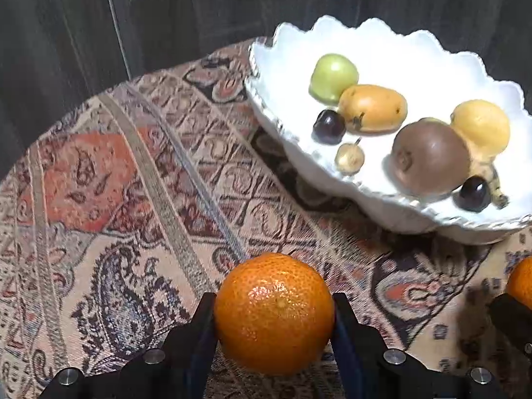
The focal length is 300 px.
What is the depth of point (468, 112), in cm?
20.8
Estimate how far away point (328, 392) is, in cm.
13.9
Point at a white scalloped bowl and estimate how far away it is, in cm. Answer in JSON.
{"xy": [521, 122], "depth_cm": 20.9}
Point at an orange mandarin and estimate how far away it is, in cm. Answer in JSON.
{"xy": [275, 312], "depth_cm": 9.2}
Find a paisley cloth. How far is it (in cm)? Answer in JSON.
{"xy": [106, 210], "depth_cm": 20.1}
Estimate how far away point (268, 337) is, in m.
0.090
